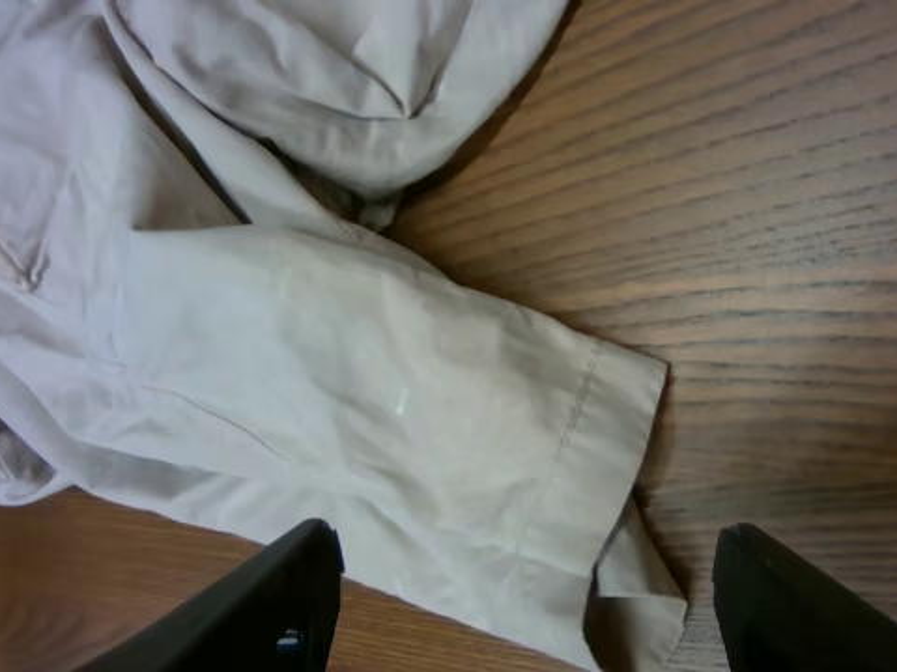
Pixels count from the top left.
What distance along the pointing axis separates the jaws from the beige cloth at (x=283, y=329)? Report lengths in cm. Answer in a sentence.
The forward offset of the beige cloth at (x=283, y=329) from the gripper's fingertips along the gripper's pointing direction is 13.2 centimeters.

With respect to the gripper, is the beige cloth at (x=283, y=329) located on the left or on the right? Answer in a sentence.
Aligning the TCP with the beige cloth at (x=283, y=329) requires a shift to the left.

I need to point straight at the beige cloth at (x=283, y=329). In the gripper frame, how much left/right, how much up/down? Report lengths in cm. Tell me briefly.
You'd move 9.0 centimeters left and 2.0 centimeters down.

